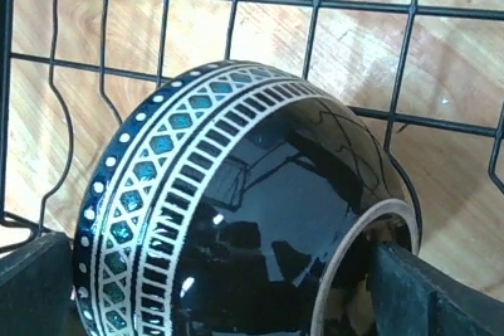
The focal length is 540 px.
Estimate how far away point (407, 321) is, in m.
0.114
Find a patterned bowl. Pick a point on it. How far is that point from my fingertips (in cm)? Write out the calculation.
Where the fingertips would meet: at (220, 248), depth ≈ 14.9 cm
Patterned bowl: at (245, 198), depth ≈ 11.8 cm
Ahead = object depth − fingertip depth = 11.8 − 14.9 = -3.1 cm
Right of the fingertips ≈ 0.7 cm
Down from the fingertips ≈ -1.5 cm
Distance = √(ahead² + right² + down²) = √((-3.1)² + 0.7² + (-1.5)²) = 3.5 cm
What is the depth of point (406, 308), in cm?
11.4
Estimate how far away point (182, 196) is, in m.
0.118
